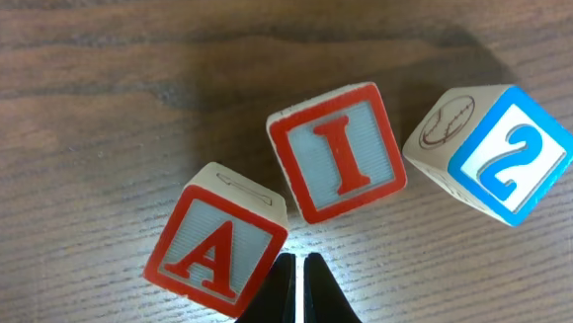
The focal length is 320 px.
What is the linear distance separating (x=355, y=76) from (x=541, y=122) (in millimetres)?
55

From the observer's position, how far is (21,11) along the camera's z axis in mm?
99

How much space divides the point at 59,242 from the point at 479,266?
15.5 centimetres

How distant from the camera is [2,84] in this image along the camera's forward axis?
0.336 ft

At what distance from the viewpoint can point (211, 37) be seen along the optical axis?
0.339ft

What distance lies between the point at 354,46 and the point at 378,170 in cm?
4.7

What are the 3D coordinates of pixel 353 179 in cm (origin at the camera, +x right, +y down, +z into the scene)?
(1.7, 0.5, 8.3)

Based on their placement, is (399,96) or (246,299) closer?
(246,299)

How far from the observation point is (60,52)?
0.102 m

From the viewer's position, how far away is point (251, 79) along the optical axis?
10.6 cm

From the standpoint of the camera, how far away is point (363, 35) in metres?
0.105

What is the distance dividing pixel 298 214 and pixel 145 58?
0.073 meters

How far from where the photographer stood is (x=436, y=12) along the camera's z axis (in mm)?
105

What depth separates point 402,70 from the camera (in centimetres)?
10.8

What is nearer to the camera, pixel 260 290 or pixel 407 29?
pixel 260 290

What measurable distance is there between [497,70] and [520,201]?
50 mm

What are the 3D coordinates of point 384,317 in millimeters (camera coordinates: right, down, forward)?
(39, 61, 125)

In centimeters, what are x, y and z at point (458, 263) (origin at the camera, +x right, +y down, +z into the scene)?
(6.7, 4.0, 12.3)

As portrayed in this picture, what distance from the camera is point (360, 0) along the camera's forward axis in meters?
0.103

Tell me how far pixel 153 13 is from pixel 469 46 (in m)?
0.106

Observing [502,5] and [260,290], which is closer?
[260,290]
